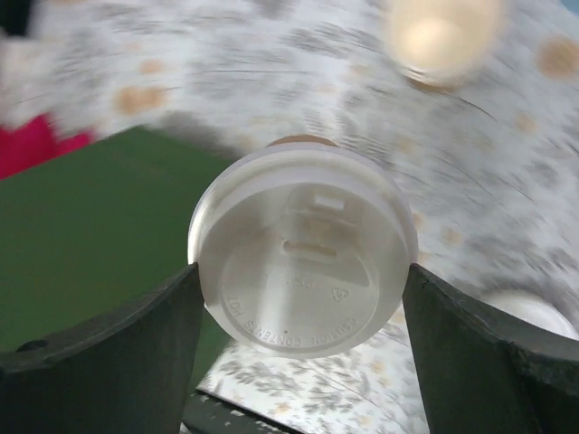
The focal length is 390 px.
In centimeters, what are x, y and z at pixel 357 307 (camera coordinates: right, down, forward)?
(2.6, 3.4, 14.4)

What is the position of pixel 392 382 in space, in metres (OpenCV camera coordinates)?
(0.115, 0.185, 0.430)

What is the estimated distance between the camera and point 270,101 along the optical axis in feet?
1.509

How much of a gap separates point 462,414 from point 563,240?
36.1 cm

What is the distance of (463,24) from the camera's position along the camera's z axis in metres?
0.283

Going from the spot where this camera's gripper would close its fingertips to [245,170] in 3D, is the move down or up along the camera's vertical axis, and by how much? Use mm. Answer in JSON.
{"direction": "up", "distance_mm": 35}

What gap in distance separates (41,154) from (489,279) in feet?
1.914

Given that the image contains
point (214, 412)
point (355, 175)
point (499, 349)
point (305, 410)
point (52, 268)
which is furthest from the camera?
point (214, 412)

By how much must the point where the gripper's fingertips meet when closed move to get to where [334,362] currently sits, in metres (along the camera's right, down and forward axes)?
(0.047, 0.149, 0.302)

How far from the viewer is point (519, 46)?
1.225ft

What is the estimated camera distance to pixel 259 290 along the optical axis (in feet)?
0.468

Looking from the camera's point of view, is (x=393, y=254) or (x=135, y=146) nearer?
(x=393, y=254)

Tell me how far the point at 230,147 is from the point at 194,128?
56 mm

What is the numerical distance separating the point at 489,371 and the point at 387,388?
0.398 metres

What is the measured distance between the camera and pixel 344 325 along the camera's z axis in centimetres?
14.8

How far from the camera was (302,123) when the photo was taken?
449 millimetres

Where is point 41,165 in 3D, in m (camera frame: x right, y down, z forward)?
(-0.229, -0.047, 0.369)

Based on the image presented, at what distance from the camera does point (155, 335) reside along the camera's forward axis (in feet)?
0.327

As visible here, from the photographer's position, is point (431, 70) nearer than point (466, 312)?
No

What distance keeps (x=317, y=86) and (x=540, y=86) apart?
22.6cm

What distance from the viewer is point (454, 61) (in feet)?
0.940

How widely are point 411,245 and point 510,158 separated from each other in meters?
0.311

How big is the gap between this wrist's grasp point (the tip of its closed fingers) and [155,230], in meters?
0.211

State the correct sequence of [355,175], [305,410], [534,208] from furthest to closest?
[305,410] → [534,208] → [355,175]

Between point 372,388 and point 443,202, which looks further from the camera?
point 372,388

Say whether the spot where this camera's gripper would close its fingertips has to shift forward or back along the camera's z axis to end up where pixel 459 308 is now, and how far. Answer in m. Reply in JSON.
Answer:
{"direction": "back", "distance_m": 0.055}

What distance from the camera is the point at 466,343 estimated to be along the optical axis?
0.285 feet
